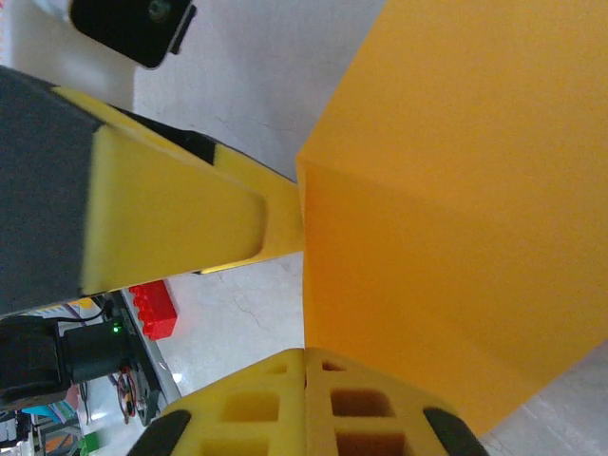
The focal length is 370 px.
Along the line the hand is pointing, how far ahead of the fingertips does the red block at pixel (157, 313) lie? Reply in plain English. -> The approach depth from the fingertips to the red block at pixel (157, 313) is about 0.189 m.
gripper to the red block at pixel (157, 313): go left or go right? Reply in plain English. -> To grasp the red block at pixel (157, 313), the jaws have to slide left.
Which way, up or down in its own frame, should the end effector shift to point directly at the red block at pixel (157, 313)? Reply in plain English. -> In the gripper's own frame, the vertical direction toward the red block at pixel (157, 313) is down.
